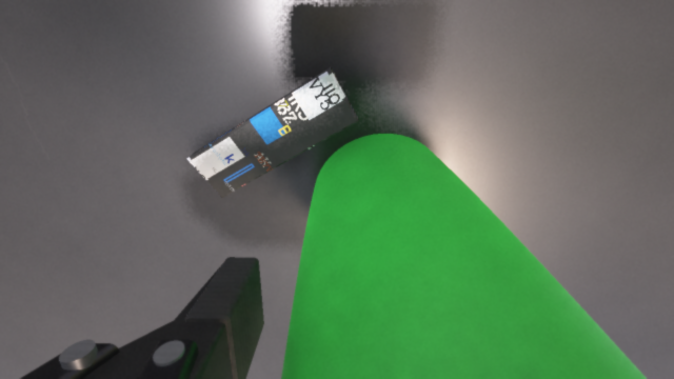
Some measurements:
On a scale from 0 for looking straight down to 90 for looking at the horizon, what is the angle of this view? around 29°
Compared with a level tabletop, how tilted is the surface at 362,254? around 89°
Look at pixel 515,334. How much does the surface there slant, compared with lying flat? around 90°
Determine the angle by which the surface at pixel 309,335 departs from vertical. around 1°
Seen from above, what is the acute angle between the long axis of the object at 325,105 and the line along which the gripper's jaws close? around 30°
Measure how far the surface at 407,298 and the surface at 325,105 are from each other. around 76 millimetres
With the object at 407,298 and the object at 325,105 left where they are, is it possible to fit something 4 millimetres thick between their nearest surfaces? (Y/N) Y
